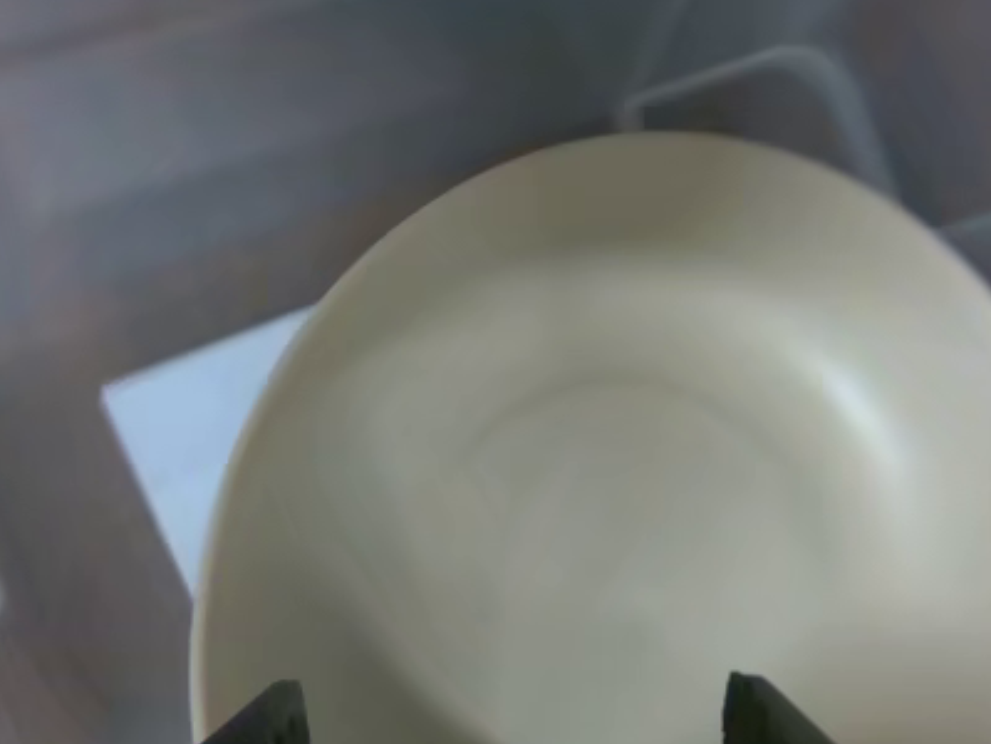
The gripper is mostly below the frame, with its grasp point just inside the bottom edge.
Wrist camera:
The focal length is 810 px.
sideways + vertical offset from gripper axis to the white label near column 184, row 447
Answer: 85 mm to the left and 23 mm down
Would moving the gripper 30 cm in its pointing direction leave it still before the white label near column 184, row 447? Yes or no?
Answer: No
